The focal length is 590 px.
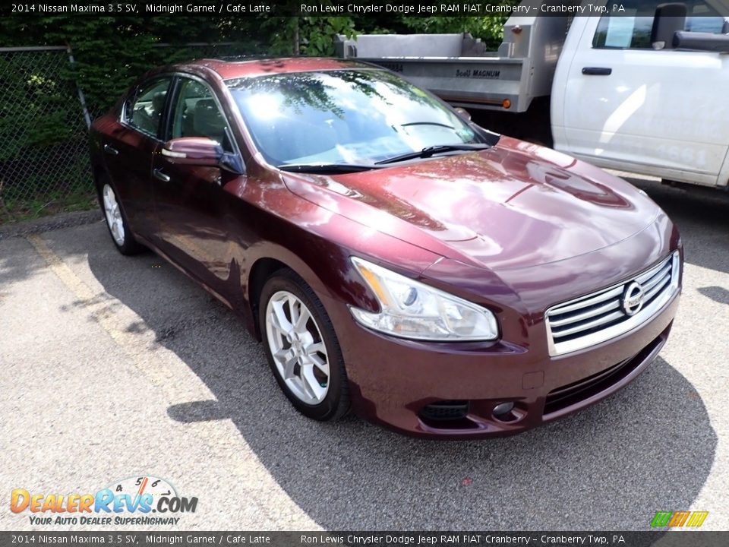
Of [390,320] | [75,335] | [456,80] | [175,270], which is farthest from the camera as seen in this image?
[456,80]

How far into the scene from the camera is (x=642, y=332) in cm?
245

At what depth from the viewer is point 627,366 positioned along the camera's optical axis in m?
2.59

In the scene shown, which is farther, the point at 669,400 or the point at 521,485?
the point at 669,400

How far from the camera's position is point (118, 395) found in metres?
3.14

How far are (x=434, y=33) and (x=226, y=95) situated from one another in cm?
575

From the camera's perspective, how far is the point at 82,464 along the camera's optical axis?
266 cm

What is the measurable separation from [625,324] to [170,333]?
2.70 meters

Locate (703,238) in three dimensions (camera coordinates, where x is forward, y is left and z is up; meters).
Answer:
(4.94, -2.83, 0.29)

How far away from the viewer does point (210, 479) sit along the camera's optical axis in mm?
2533

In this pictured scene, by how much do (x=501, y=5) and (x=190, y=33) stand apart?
14.1ft

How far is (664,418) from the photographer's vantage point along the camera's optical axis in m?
2.72

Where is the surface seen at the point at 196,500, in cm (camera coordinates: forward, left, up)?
(243, 69, -93)

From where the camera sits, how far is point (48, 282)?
4.71m

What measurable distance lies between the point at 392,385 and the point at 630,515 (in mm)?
1012

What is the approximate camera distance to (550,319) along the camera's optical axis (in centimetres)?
219

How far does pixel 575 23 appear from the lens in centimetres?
536

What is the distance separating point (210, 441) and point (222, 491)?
34 centimetres

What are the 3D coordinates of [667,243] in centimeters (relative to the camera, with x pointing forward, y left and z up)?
(270, -138, 14)

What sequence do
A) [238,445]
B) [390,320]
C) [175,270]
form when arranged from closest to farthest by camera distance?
1. [390,320]
2. [238,445]
3. [175,270]

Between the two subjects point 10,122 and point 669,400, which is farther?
point 10,122

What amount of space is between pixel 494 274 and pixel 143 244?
3.25 m

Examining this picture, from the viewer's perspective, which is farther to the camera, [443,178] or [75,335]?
[75,335]
